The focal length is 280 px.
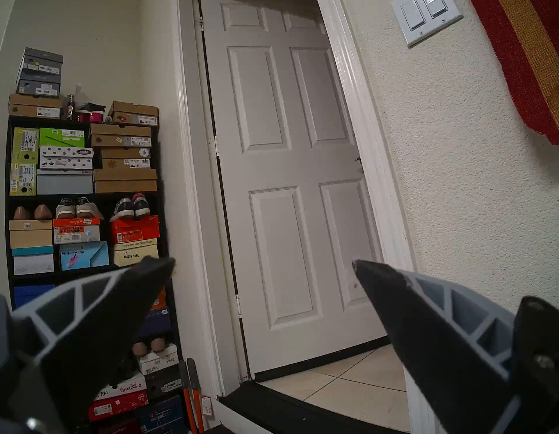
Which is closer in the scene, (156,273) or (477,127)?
(156,273)

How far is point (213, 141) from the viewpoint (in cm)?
129.3

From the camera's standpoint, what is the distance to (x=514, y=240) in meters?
0.412

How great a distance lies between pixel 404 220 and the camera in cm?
54.0

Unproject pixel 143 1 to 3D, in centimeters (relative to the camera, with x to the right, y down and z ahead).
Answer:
(-99.7, -157.5, 173.6)

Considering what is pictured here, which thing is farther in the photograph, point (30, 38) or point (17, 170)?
point (30, 38)

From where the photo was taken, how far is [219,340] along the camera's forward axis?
3.794 feet

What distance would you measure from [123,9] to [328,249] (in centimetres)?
219.1

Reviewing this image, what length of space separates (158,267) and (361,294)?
1.351 metres

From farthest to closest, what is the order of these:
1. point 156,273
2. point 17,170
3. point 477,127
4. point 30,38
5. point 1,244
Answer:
1. point 30,38
2. point 1,244
3. point 17,170
4. point 477,127
5. point 156,273

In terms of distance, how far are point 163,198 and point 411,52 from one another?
132.2 centimetres

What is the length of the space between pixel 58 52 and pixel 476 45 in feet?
6.855

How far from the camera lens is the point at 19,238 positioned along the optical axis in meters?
1.001

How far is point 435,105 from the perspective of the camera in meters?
0.485

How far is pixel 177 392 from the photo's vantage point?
1342mm

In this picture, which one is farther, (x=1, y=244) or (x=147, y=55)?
(x=147, y=55)

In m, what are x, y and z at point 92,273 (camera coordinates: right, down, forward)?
(-0.836, 0.266, 1.188)

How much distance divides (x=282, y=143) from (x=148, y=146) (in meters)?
0.713

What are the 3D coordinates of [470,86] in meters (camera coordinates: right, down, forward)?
(0.329, -0.218, 0.437)

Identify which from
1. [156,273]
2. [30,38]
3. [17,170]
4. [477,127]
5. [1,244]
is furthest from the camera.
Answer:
[30,38]

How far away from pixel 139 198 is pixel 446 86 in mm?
1303

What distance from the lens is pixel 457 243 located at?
18.87 inches

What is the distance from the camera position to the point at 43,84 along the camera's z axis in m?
1.115
